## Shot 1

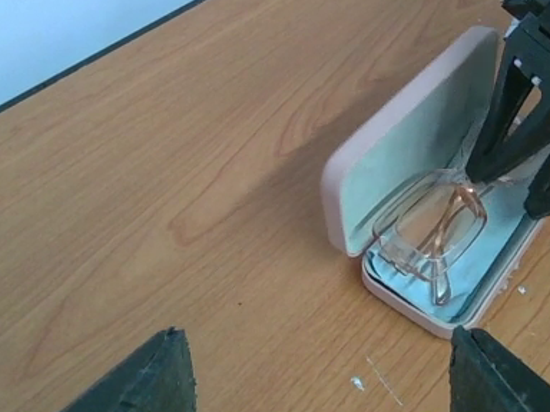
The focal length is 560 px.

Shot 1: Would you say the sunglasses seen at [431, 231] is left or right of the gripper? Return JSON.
{"answer": "right"}

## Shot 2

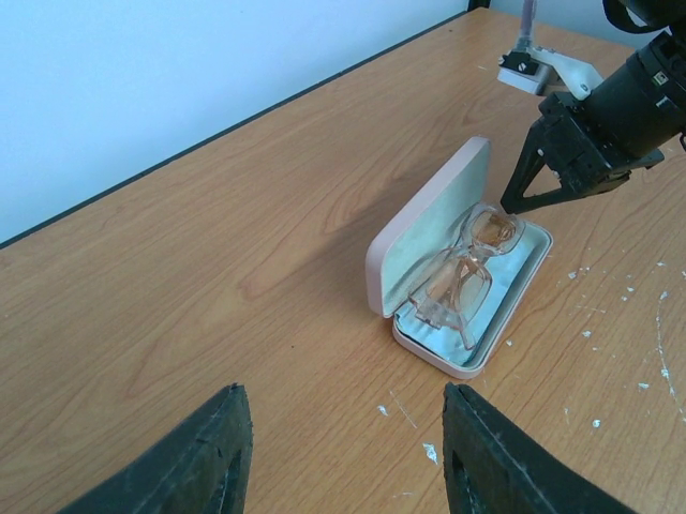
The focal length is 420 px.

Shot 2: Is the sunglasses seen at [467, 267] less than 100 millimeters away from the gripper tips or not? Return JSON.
{"answer": false}

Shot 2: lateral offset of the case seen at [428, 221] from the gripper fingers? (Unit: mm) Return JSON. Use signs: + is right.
{"right_mm": 57}

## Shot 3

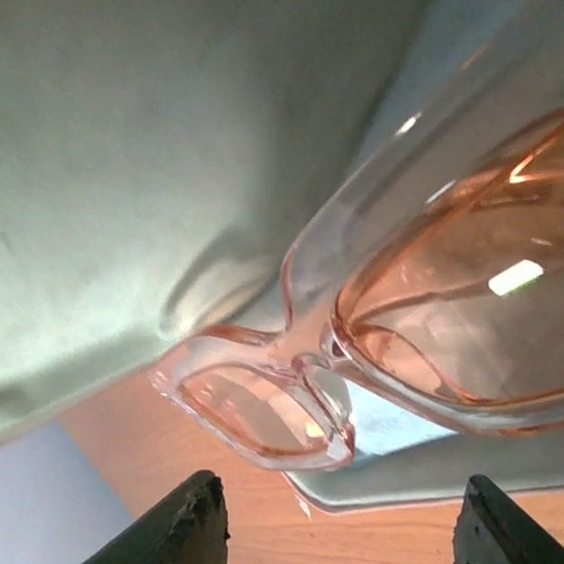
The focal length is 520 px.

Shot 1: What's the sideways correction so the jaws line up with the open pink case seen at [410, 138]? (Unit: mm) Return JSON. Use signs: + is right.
{"right_mm": 50}

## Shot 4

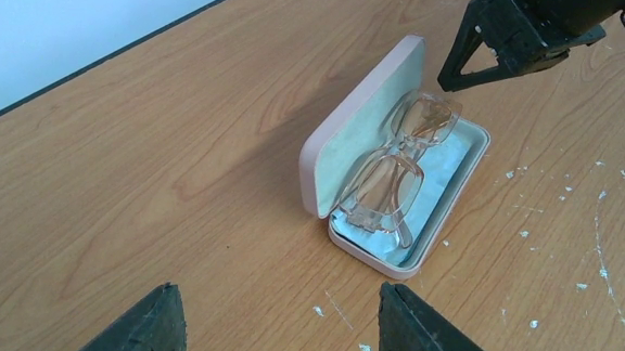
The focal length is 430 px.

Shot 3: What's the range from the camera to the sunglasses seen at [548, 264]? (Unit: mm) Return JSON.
{"answer_mm": 85}

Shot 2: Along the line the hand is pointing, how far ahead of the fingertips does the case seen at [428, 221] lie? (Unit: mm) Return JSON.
{"answer_mm": 201}

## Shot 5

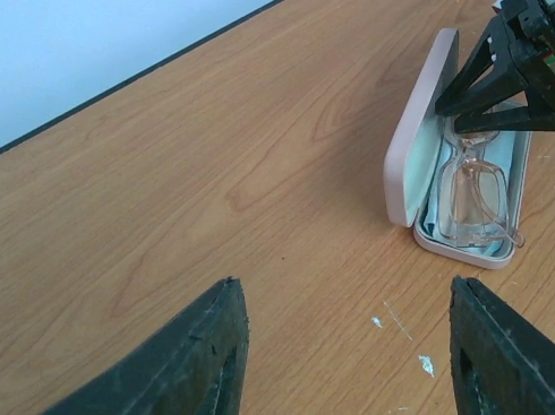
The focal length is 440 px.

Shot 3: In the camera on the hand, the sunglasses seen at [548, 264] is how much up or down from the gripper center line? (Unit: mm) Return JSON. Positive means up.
{"up_mm": 41}

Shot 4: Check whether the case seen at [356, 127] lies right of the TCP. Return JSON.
{"answer": true}

